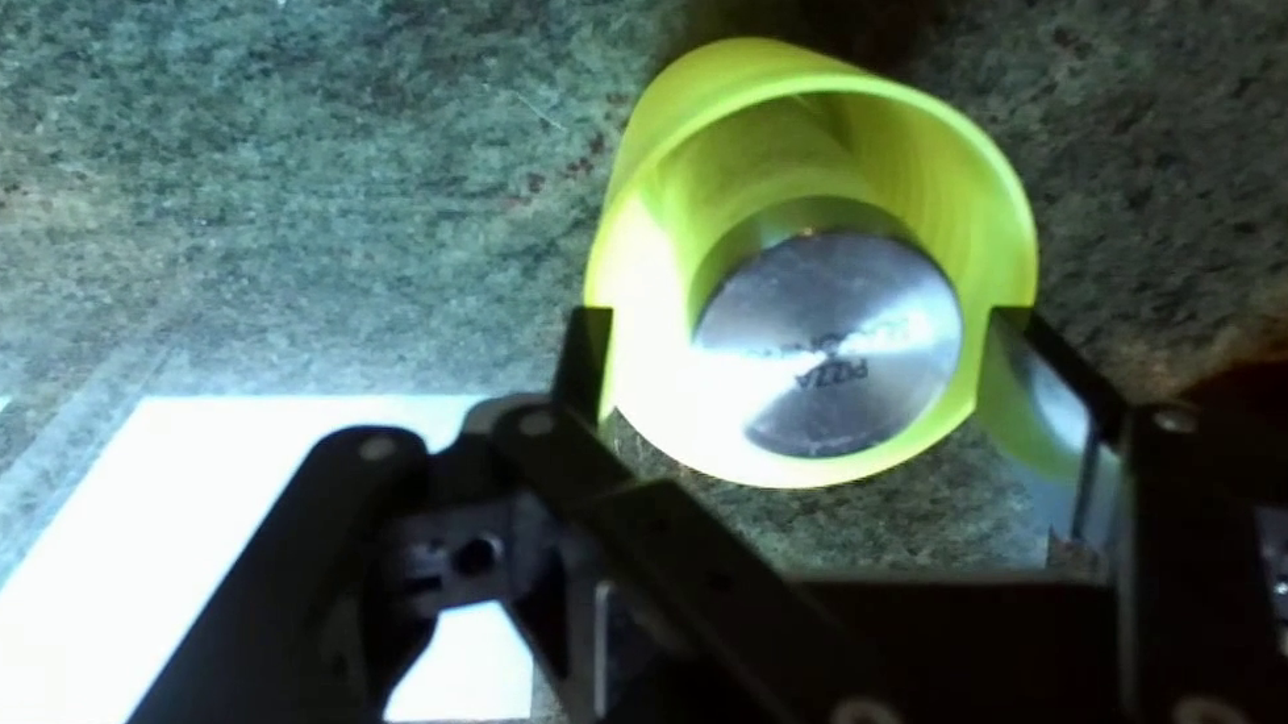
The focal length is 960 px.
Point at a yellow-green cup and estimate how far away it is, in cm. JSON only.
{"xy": [774, 132], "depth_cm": 18.7}
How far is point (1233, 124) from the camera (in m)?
0.242
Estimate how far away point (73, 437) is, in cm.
26.5
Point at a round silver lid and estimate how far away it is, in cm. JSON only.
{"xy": [832, 319], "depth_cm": 15.3}
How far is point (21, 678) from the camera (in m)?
0.301
